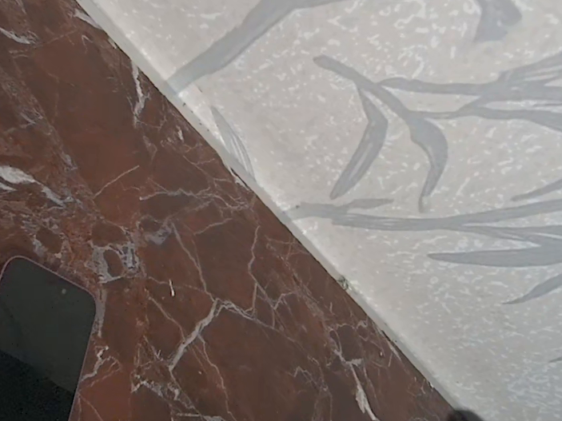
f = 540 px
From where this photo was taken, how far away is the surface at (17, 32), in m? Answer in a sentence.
It's 0.375 m away.
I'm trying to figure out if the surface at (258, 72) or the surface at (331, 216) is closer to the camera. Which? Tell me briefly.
The surface at (258, 72), I think.
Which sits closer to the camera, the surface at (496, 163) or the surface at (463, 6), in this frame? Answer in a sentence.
Pretty sure it's the surface at (463, 6).
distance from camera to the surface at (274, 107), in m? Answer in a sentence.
The depth is 0.549 m.
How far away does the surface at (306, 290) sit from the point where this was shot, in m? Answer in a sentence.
It's about 0.598 m away.
